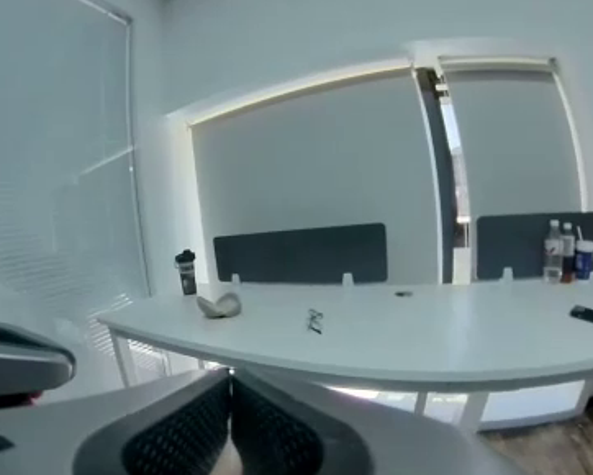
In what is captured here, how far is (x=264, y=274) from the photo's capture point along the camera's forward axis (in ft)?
3.718

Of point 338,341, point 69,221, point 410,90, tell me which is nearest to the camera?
point 338,341

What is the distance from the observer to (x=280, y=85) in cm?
120.1

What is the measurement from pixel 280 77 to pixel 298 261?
2.941ft

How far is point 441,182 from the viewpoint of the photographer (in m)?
1.127

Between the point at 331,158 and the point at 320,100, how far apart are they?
312 mm

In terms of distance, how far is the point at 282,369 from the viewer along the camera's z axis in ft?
1.719

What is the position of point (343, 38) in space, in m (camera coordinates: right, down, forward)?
(0.266, -0.939, 1.030)

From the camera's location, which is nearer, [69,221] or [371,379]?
[371,379]

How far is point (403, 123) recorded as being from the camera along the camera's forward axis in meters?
1.131

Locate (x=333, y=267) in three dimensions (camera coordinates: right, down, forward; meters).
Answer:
(0.155, 0.125, 1.049)

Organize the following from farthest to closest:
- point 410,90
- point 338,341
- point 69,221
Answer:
point 410,90 → point 69,221 → point 338,341

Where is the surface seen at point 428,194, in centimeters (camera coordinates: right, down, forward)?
(61.4, -19.9, 112.9)

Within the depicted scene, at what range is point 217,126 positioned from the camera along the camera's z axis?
4.423ft

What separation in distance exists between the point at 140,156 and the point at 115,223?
0.382 m

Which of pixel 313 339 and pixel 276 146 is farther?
pixel 276 146

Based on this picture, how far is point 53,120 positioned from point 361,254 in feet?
4.537

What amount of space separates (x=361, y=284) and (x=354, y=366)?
562mm

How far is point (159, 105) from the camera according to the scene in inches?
46.71

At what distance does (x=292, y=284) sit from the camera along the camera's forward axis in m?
1.104

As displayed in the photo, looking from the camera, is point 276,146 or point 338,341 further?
point 276,146

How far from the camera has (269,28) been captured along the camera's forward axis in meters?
1.097

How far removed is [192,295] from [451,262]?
1228 mm
